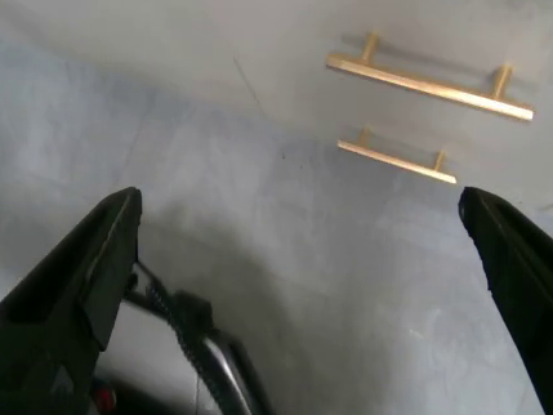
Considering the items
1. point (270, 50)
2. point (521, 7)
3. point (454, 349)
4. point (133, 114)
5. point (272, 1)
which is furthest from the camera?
point (133, 114)

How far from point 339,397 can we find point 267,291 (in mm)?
207

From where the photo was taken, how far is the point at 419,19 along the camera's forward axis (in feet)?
0.95

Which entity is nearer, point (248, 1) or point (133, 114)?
point (248, 1)

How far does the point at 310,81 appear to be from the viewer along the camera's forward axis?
1.497ft

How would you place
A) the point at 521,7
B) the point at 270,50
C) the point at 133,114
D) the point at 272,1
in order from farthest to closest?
the point at 133,114
the point at 270,50
the point at 272,1
the point at 521,7

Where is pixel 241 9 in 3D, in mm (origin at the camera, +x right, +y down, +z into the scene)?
(-30, -169, 359)

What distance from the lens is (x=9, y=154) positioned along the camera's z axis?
890 millimetres

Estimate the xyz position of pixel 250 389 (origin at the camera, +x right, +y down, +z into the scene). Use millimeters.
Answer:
(-32, 225, 519)

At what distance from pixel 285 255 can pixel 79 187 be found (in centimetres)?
44.3

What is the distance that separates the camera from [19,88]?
0.91 metres

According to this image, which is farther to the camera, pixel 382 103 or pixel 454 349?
pixel 454 349

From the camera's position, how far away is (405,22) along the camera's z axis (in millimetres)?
295

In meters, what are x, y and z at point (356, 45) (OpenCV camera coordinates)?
(0.066, -0.134, 0.348)

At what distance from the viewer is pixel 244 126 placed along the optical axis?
2.564 ft

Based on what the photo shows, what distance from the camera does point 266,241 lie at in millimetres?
739

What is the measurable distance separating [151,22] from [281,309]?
48.2cm

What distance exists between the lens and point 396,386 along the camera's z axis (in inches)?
26.17

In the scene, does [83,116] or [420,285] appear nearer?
[420,285]

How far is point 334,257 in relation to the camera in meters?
0.71

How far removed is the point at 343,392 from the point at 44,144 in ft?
2.49

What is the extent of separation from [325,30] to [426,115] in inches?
5.90

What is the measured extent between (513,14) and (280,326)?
1.907 ft
